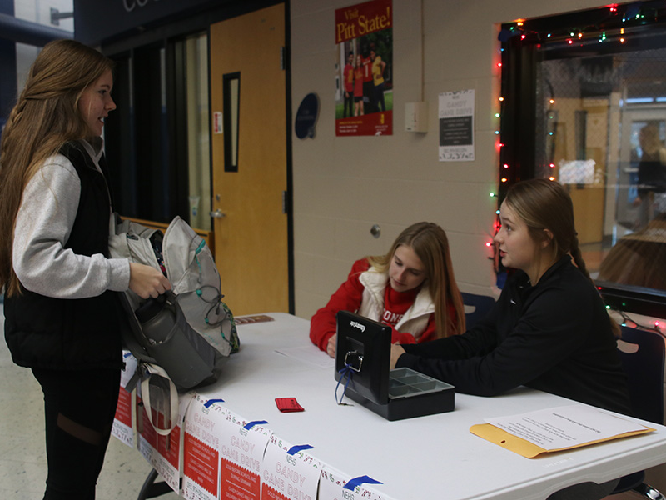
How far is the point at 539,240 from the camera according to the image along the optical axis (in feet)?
5.48

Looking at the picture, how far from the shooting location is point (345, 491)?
1.16m

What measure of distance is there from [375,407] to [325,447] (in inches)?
8.3

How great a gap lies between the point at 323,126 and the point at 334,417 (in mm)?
2318

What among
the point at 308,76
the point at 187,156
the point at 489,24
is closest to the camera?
the point at 489,24

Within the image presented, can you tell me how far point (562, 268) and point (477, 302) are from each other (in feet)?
2.81

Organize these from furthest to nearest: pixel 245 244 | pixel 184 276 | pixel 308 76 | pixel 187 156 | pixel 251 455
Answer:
pixel 187 156
pixel 245 244
pixel 308 76
pixel 184 276
pixel 251 455

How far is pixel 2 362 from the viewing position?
13.8ft

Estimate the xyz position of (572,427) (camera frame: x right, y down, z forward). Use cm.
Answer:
(51, 38, 140)

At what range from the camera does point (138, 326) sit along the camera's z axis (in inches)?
63.8

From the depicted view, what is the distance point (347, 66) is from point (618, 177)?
147 cm

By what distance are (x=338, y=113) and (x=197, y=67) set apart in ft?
6.85

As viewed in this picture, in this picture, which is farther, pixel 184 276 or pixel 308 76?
pixel 308 76

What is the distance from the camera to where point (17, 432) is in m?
3.12

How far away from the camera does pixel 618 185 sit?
2.50 m

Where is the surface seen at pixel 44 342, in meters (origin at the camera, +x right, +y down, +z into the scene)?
(-0.66, 0.21, 1.50)

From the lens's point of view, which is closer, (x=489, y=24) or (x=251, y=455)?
(x=251, y=455)

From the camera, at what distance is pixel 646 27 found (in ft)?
7.28

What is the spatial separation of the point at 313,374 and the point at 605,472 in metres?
0.81

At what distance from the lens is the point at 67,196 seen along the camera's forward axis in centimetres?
148

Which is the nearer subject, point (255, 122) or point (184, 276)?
point (184, 276)

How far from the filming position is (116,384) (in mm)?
1660

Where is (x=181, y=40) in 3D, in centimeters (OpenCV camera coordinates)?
(-120, -165, 516)
